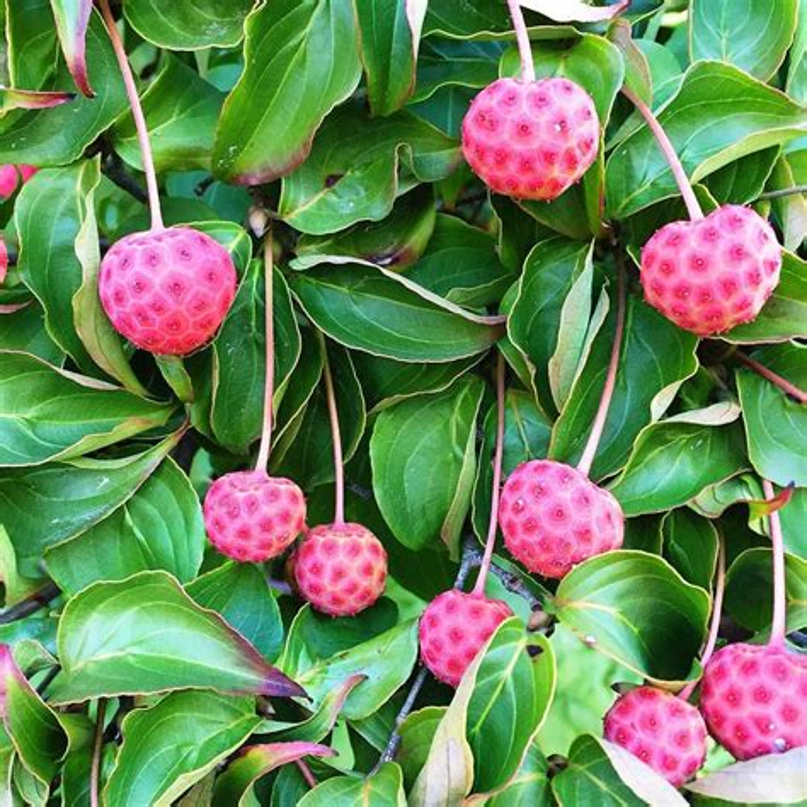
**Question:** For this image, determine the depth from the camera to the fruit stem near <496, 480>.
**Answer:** around 374 millimeters

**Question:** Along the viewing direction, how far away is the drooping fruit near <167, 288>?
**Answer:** around 346 millimeters

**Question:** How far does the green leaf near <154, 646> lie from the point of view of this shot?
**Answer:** around 354 millimeters

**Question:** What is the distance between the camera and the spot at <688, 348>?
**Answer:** around 364 millimeters

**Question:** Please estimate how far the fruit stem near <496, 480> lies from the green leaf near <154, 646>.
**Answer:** around 75 millimeters

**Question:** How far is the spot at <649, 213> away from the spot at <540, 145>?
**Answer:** around 47 millimeters

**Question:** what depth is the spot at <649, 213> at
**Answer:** around 375 millimeters

